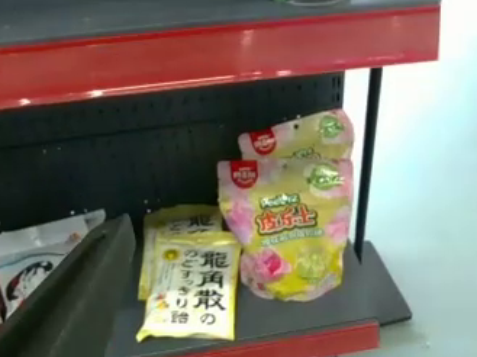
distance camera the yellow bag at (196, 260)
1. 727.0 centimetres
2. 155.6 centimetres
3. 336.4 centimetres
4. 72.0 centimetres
4
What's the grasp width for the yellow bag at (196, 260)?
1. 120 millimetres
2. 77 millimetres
1
